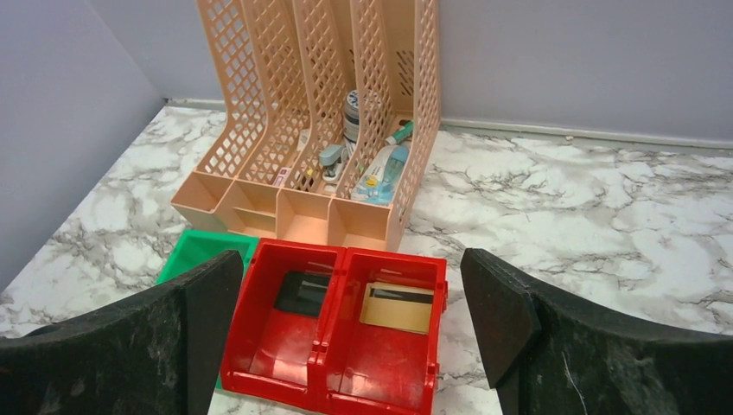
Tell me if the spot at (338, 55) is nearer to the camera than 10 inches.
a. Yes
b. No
b.
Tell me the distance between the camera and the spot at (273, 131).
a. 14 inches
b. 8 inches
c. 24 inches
c.
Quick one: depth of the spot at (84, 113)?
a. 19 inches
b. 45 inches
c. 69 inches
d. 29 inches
d.
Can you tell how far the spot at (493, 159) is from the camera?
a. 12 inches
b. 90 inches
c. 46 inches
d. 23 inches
d.
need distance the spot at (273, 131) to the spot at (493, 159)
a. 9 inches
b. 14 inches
b.
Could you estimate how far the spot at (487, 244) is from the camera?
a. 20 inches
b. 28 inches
a.
